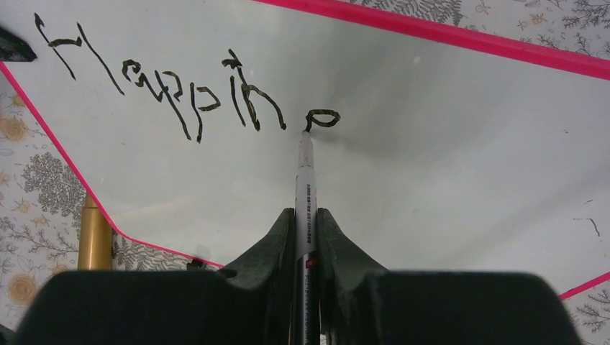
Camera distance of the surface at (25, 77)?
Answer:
Roughly 197 mm from the viewpoint.
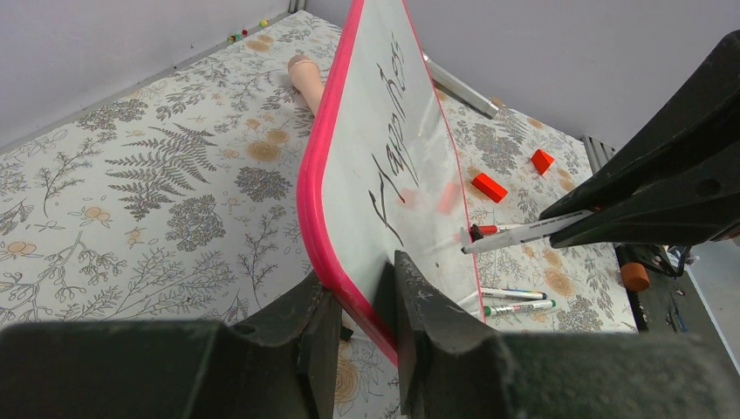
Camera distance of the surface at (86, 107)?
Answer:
Roughly 442 mm from the viewpoint.
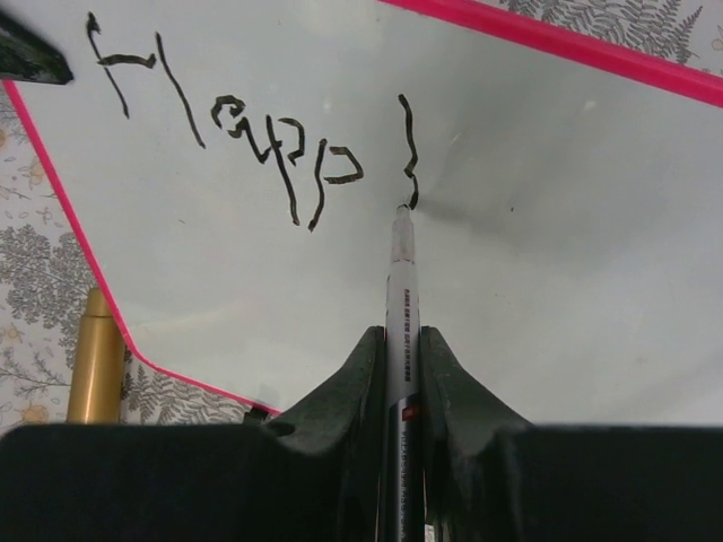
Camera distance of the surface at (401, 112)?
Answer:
Roughly 154 mm from the viewpoint.
